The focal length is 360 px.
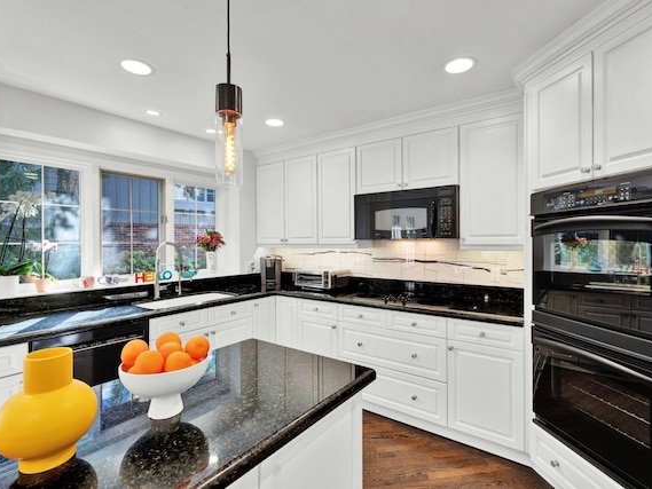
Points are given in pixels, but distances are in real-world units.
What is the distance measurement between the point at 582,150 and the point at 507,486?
1.87 meters

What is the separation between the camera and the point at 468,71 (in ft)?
6.88

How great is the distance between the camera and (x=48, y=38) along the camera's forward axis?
1759mm

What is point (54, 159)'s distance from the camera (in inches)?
110

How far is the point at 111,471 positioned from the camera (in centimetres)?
80

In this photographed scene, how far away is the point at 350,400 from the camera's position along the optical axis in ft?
4.39

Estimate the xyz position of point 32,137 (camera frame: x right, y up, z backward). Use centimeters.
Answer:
(-207, 75, -256)

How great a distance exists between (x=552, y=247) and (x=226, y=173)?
166cm

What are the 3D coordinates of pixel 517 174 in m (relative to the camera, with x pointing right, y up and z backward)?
(1.28, 0.47, -2.35)

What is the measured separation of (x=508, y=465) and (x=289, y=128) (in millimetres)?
2984

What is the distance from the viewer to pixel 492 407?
7.41ft

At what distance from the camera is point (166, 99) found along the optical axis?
2481 mm

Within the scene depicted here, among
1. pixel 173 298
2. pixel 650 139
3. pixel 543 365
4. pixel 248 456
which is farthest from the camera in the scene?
pixel 173 298

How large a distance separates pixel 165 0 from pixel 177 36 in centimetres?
25

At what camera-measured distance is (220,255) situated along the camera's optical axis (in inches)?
159

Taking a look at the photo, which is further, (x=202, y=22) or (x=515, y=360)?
(x=515, y=360)

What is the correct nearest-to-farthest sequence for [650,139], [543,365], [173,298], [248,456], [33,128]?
[248,456]
[650,139]
[543,365]
[33,128]
[173,298]

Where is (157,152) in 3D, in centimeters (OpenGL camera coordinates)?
(-146, 80, -313)

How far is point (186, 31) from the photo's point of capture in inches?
66.9

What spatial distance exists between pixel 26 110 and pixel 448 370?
10.8 feet

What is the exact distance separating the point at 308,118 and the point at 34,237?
227 cm

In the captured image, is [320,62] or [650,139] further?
[320,62]

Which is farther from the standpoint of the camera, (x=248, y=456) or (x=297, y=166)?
(x=297, y=166)
